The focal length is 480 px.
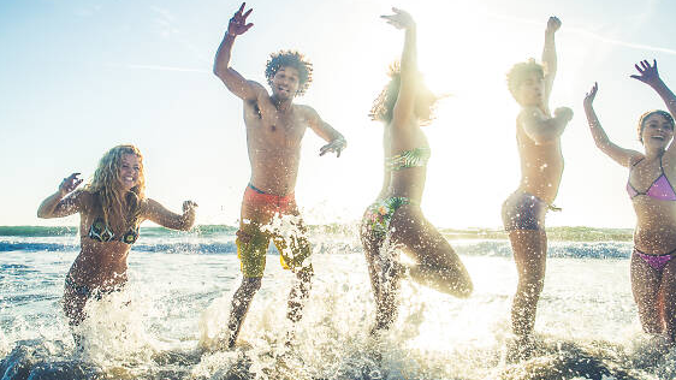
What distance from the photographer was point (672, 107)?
12.8ft

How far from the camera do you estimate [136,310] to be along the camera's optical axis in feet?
13.9

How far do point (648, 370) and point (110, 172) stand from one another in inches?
180

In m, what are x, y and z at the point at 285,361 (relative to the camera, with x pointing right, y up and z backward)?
(-0.41, -1.33, -3.69)

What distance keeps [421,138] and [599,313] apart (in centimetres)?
383

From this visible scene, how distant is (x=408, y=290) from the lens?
3.87 metres

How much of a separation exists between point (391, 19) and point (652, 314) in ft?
10.7

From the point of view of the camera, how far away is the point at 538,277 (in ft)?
12.0

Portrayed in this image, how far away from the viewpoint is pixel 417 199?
11.9 feet

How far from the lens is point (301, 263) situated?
14.1 feet

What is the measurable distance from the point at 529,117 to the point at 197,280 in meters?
6.82

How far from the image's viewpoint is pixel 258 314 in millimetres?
5238

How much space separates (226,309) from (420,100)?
8.82 feet

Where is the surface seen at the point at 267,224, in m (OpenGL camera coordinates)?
(-0.62, -0.30, -4.23)

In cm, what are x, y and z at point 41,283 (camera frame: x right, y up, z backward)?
(-488, -153, -786)

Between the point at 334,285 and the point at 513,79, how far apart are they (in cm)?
243

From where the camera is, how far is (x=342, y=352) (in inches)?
144

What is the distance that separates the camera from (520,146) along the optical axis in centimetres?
402

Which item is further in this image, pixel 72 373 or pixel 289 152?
pixel 289 152

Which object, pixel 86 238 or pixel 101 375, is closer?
pixel 101 375
